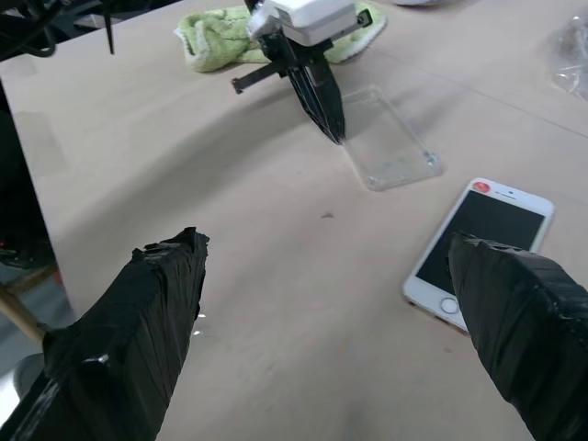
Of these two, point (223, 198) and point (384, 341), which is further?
point (223, 198)

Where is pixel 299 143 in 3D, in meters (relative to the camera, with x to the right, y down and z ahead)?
(0.008, -0.066, 0.313)

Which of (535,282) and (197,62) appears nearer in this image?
(535,282)

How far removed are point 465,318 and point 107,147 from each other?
0.356 meters

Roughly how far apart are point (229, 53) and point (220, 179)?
0.612 ft

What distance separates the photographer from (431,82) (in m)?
0.342

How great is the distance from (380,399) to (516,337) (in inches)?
4.93

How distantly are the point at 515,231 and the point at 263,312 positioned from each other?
16.4cm

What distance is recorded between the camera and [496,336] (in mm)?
77

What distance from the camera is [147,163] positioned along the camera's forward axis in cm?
32.7

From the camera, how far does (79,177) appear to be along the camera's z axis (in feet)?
1.073

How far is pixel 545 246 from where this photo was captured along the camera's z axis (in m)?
0.215

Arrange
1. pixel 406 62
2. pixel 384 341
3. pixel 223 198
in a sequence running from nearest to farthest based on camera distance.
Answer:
1. pixel 384 341
2. pixel 223 198
3. pixel 406 62

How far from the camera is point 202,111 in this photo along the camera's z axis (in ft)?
1.214

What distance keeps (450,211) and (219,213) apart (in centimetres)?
16.3

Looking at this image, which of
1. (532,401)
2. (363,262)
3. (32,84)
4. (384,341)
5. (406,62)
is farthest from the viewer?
(32,84)

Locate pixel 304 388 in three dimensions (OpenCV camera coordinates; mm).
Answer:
(8, 86, 184)

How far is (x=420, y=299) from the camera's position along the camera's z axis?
205mm

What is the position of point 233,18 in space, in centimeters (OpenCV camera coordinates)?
(-7.0, -25.2, 45.2)

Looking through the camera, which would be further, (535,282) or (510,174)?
(510,174)

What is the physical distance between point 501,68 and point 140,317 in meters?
0.394

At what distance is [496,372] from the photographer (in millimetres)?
76

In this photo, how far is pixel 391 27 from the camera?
0.421 meters
